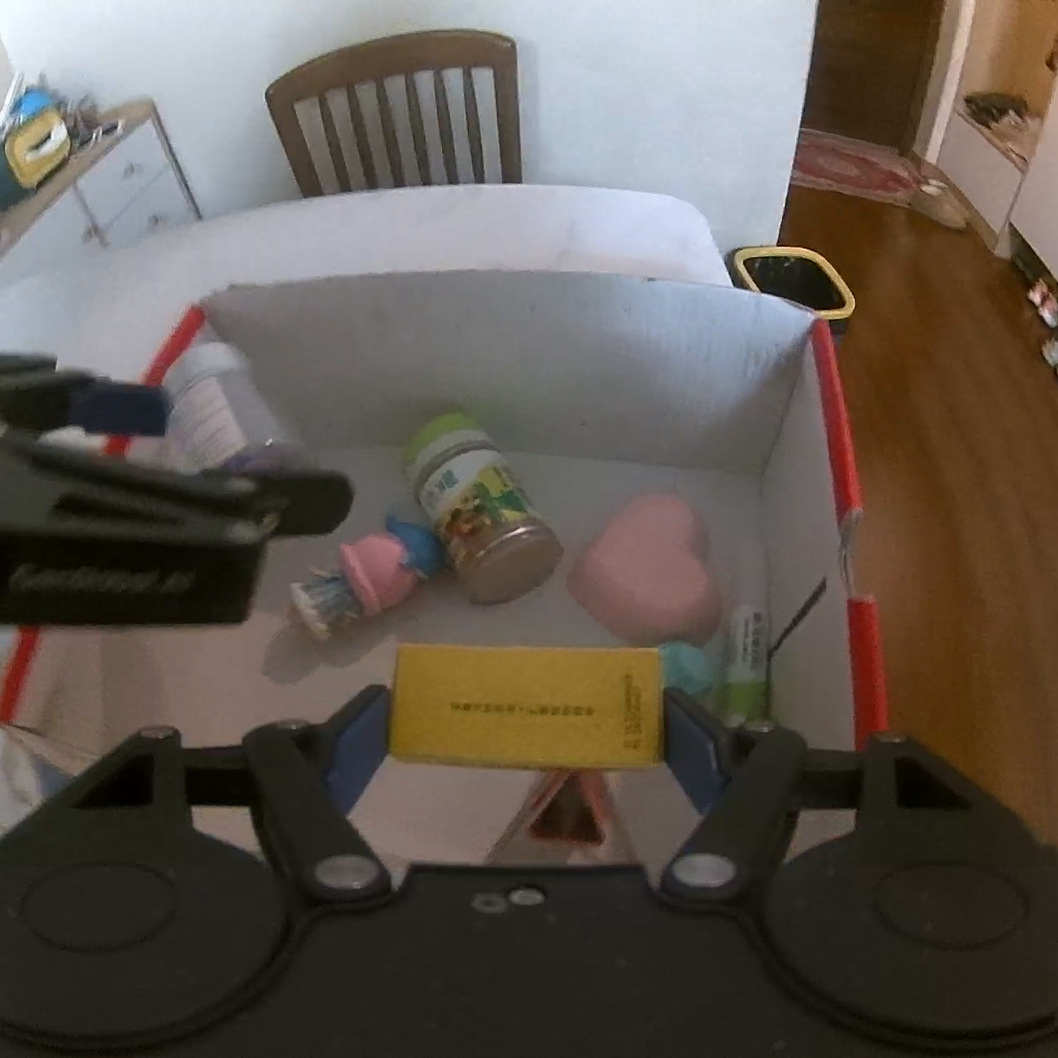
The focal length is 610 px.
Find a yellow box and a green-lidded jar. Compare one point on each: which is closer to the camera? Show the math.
Yellow box: at (526, 705), depth ≈ 13.4 cm
Green-lidded jar: at (476, 504), depth ≈ 24.6 cm
Compare the depths: 13.4 < 24.6
Closer to the camera: yellow box
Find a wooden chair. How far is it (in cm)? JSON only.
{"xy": [398, 114], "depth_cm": 90.2}
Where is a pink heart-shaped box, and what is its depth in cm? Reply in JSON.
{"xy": [647, 566], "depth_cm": 25.0}
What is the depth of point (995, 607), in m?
1.009
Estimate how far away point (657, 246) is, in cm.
39.9
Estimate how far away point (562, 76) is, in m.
0.838
